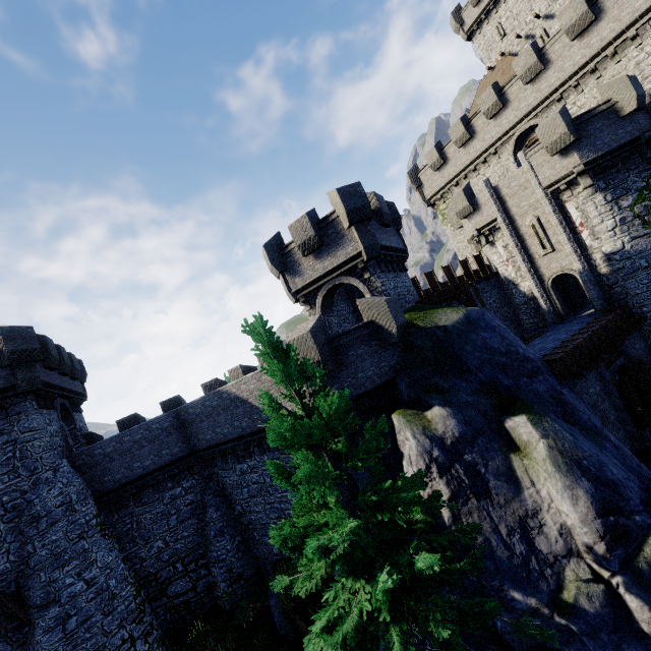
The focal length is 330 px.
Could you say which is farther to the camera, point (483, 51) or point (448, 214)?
point (483, 51)

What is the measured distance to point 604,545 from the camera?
8992mm

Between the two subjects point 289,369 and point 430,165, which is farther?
point 430,165

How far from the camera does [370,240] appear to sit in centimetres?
1578

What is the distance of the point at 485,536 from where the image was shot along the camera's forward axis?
9836mm

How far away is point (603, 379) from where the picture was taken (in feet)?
52.3

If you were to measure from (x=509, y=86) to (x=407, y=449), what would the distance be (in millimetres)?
26801

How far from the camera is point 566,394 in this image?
13.5 metres

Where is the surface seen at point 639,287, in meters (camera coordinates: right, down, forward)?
(17.79, -2.16, 18.45)

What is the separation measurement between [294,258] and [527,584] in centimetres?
1588

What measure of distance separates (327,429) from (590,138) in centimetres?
2230

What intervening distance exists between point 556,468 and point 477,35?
4469 centimetres

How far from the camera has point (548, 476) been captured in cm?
1004

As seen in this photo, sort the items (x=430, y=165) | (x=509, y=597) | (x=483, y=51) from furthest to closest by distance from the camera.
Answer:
(x=483, y=51)
(x=430, y=165)
(x=509, y=597)

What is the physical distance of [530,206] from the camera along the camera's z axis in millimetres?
21625

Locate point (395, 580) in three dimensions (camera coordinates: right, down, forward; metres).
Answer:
(1.22, 4.45, 5.68)

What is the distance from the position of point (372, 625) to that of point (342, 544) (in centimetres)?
175

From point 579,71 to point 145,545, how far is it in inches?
1487

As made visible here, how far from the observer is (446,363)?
13195 millimetres

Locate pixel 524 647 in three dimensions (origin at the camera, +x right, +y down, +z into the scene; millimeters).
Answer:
(5637, 9126, 9227)

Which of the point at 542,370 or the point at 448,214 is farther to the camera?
the point at 448,214

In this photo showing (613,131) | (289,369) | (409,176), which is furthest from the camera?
(409,176)

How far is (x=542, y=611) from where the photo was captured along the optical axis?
29.1 feet
